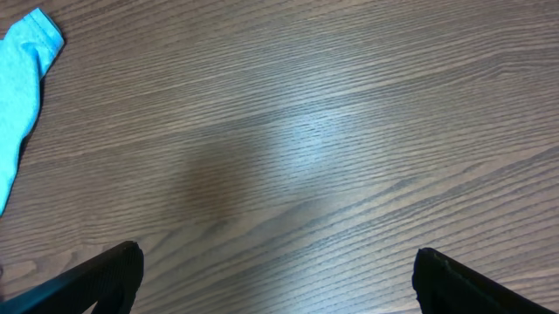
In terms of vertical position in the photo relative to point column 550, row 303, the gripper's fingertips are further up.
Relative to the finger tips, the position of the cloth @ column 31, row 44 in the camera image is higher.
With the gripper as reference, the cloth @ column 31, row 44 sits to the left.
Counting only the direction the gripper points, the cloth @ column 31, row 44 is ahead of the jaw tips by 20 cm.
